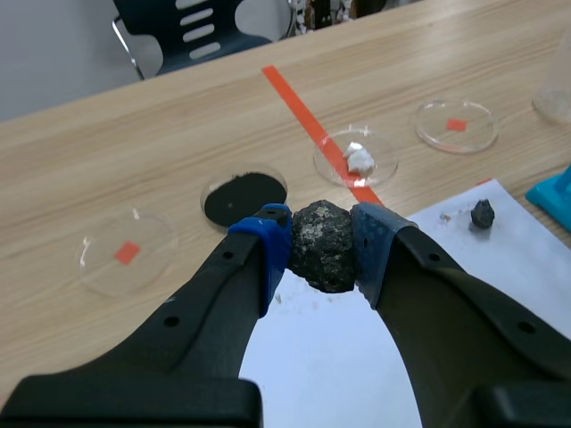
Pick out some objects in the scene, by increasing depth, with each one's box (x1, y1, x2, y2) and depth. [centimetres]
1. blue plastic object: [351, 202, 416, 309]; 12.2 cm
2. blue plastic object: [228, 204, 293, 317]; 12.6 cm
3. white paper sheet: [241, 181, 571, 428]; 26.2 cm
4. clear petri dish: [79, 209, 177, 297]; 33.6 cm
5. black powder: [203, 172, 286, 227]; 36.5 cm
6. white rock: [347, 148, 376, 177]; 36.8 cm
7. white rock: [343, 142, 363, 159]; 38.1 cm
8. clear petri dish: [313, 126, 398, 188]; 38.9 cm
9. clear petri dish: [414, 100, 499, 153]; 40.9 cm
10. dark blue chair: [112, 0, 271, 79]; 112.4 cm

